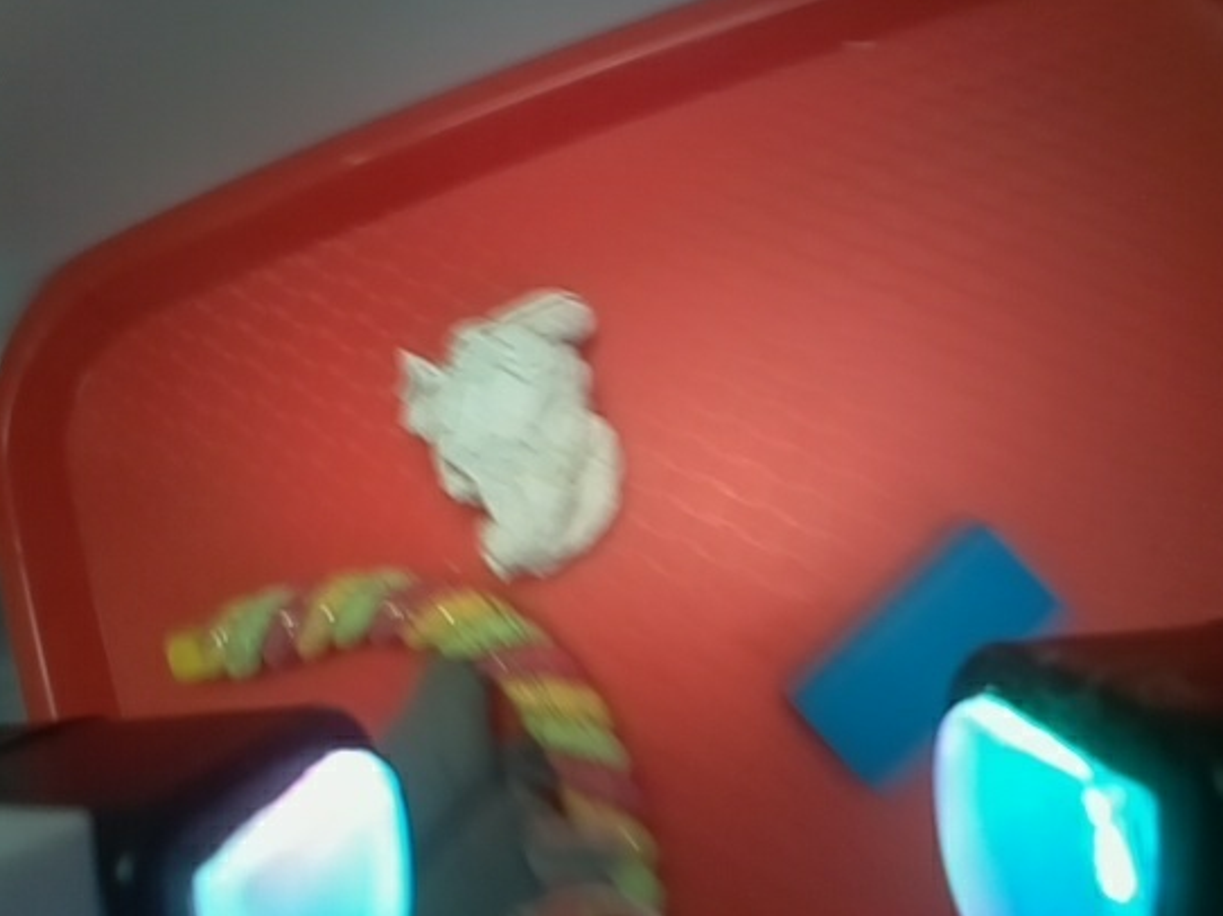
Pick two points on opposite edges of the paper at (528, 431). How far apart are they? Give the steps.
Actual size ≈ 6.3 cm
Endpoints: (475, 321), (585, 549)
Size in pixels = sqrt((585 - 475)^2 + (549 - 321)^2) = 253 px
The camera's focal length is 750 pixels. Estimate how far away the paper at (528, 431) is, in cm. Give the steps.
Distance from the camera = focal length * actual size / size in pixels = 750 * 6.3 / 253 = 18.7 cm
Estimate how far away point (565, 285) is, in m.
0.196
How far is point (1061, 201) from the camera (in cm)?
19.2
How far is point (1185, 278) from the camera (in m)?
0.188
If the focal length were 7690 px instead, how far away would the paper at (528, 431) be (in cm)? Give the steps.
Distance from the camera = focal length * actual size / size in pixels = 7690 * 6.3 / 253 = 191.5 cm
